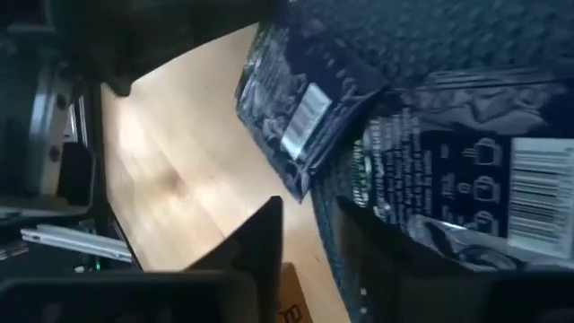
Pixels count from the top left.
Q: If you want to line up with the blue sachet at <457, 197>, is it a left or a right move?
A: Right
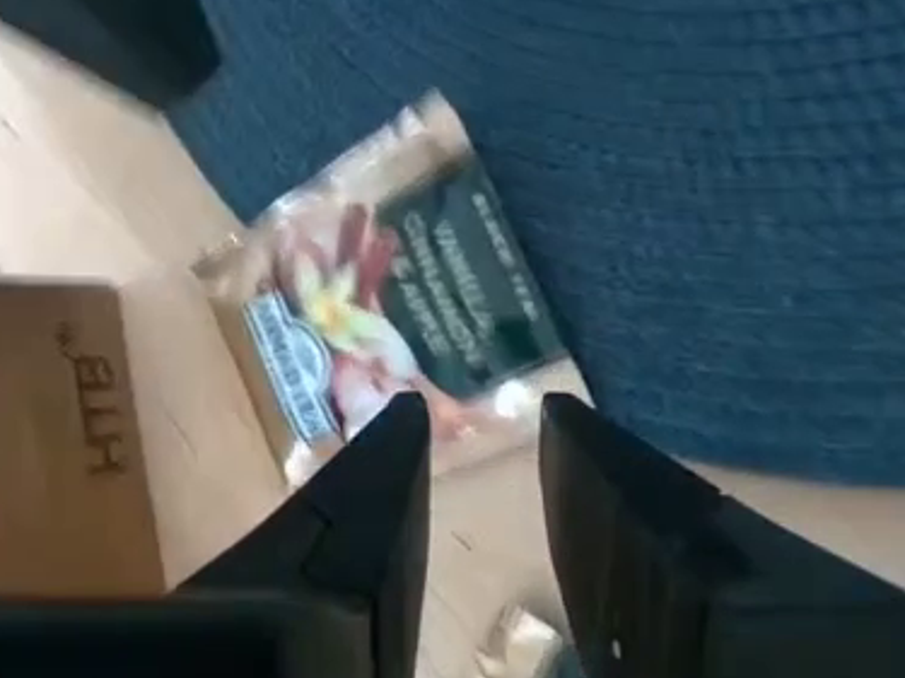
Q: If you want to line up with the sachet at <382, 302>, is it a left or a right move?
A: Left
